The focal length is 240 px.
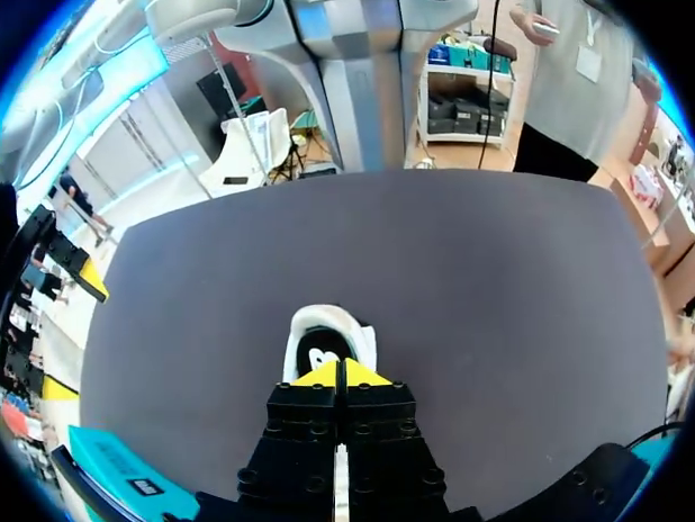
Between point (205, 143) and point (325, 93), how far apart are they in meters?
1.386

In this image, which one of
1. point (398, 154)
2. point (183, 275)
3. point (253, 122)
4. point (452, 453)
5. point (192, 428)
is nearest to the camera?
point (452, 453)

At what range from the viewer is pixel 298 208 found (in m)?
0.443

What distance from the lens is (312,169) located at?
121.7cm

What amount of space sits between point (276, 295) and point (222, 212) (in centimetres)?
28.0

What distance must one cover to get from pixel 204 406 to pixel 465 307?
415mm

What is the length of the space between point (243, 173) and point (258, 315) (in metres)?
1.259

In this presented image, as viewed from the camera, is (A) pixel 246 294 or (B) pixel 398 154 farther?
(B) pixel 398 154

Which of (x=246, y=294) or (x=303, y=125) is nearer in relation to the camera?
(x=246, y=294)

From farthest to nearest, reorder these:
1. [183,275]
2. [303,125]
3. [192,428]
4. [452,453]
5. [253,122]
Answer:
[303,125] > [253,122] > [183,275] > [192,428] > [452,453]

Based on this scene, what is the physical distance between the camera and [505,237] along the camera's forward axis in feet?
1.107

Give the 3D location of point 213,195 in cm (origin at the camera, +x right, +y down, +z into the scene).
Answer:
(-84.2, -42.2, 128.9)

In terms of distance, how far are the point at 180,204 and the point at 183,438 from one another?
2439 millimetres

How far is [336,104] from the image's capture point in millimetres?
613

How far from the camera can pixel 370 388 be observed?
81 millimetres

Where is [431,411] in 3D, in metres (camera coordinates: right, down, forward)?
(0.102, 0.179, 0.232)

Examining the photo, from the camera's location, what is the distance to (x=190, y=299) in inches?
14.77

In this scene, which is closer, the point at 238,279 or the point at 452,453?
the point at 452,453

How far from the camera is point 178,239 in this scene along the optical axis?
477mm

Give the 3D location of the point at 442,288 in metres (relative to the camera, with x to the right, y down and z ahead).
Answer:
(0.133, 0.038, 0.314)

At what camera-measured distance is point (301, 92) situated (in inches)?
80.03

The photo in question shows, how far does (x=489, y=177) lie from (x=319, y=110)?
0.561 m

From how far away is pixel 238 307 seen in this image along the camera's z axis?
0.350 meters
